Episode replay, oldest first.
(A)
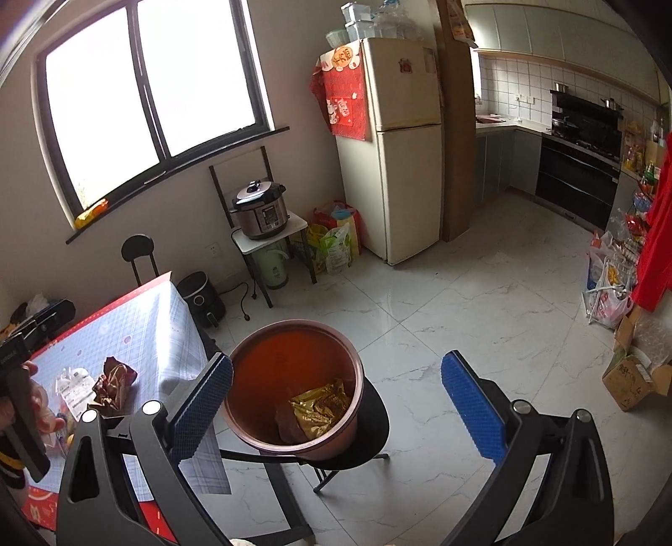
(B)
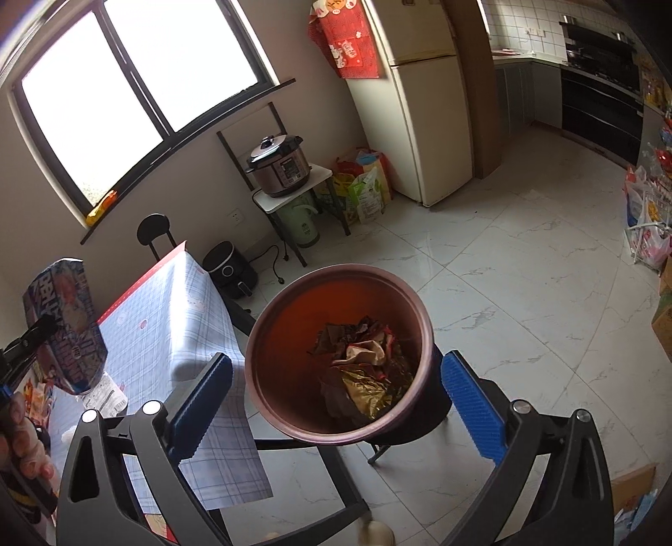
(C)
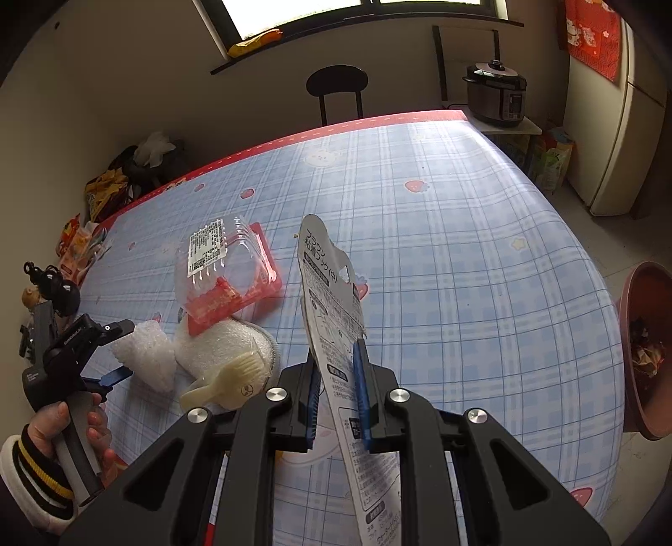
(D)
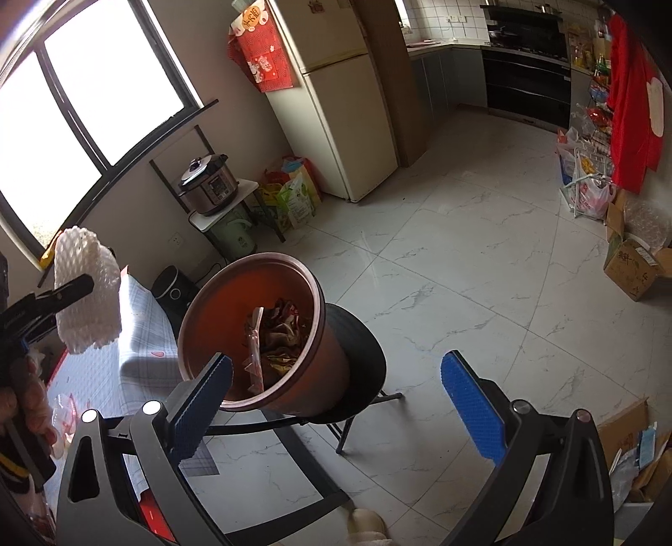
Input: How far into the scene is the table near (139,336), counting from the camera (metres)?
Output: 0.37 m
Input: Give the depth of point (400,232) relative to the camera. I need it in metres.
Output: 1.34 m
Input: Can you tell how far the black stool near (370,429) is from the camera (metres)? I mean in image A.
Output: 0.55 m
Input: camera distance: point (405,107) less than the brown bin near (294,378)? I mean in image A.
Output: no
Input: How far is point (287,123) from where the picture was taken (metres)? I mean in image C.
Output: 1.14 m
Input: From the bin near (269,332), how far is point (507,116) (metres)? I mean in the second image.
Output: 2.37 m
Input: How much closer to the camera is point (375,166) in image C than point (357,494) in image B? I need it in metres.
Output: 0.32 m
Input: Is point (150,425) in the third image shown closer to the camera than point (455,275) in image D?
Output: yes
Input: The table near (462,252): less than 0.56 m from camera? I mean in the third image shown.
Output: yes
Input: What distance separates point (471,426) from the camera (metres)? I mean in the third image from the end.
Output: 0.07 m
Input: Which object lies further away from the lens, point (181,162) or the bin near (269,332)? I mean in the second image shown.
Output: point (181,162)
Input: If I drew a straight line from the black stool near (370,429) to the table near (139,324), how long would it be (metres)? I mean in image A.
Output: 0.65 m
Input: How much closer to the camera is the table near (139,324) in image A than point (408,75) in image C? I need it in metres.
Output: 0.40 m
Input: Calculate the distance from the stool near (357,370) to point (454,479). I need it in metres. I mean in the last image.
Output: 0.61 m
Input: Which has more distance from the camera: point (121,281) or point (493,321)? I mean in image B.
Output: point (121,281)
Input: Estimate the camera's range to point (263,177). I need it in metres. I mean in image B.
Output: 1.15 m
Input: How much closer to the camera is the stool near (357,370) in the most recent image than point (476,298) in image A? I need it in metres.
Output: 0.83 m
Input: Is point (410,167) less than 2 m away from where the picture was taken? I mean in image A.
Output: yes
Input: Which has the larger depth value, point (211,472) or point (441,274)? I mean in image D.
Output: point (441,274)
